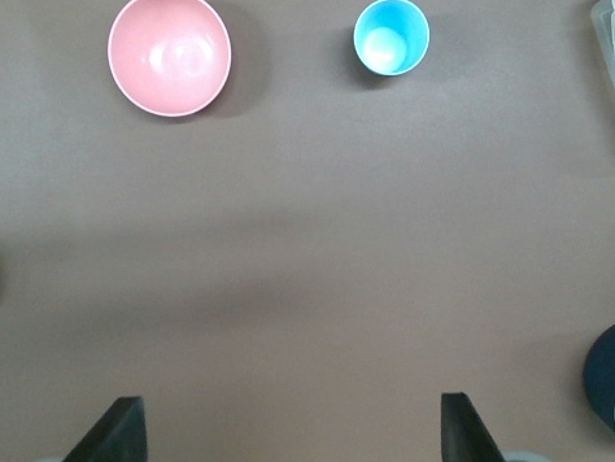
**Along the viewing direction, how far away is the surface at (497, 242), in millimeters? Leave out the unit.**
609

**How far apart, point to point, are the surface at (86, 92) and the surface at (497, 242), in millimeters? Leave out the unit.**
532

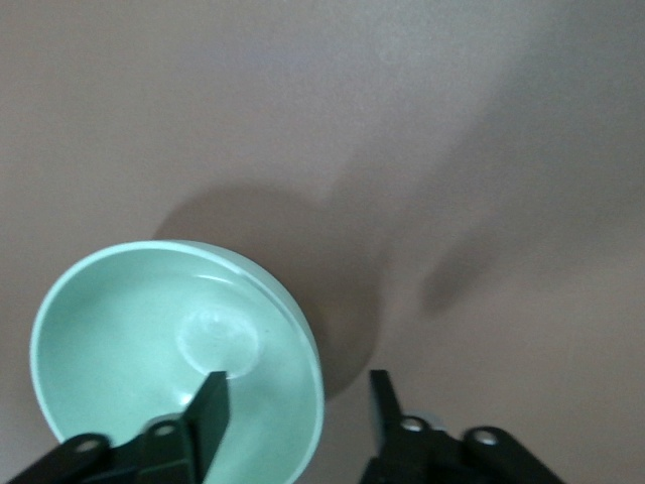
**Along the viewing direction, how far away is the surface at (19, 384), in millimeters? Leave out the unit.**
242

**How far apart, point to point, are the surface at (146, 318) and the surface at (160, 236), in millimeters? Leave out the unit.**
45

